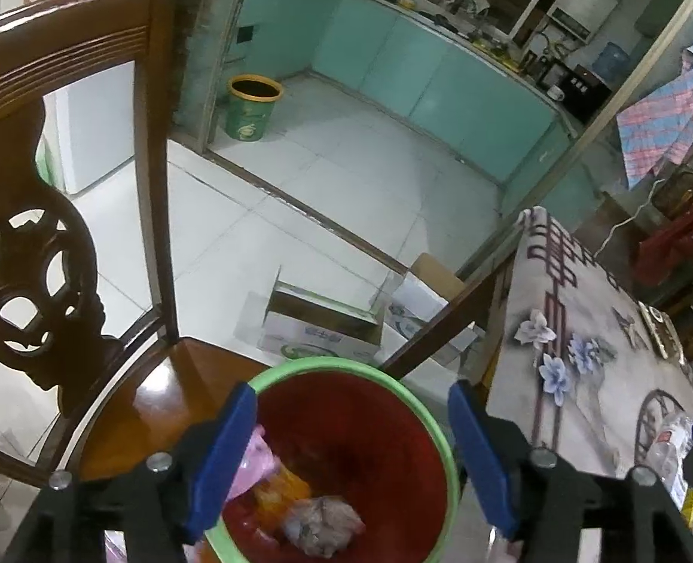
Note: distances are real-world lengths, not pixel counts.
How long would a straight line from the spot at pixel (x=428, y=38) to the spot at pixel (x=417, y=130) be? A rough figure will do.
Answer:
about 0.7 meters
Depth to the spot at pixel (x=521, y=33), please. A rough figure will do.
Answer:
about 2.1 meters
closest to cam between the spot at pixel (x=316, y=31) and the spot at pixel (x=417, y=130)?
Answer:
the spot at pixel (x=316, y=31)
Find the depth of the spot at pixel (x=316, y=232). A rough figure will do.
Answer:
about 1.4 meters
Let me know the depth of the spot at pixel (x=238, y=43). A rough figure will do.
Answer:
about 1.5 meters
